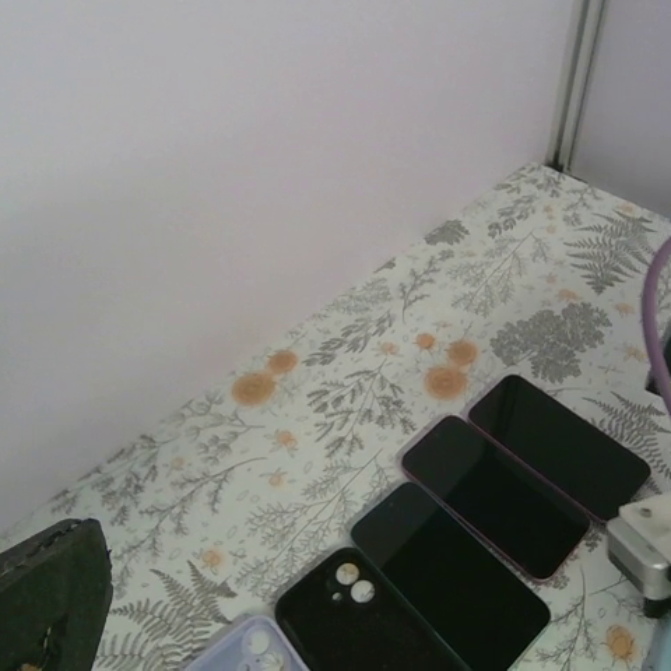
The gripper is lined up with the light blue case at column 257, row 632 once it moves 3.6 in left and 11.7 in down.
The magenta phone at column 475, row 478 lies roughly 16.1 in from the fingertips.
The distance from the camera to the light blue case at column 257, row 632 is 16.6 in.
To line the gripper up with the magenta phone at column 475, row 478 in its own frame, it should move 2.8 in right and 9.5 in down.
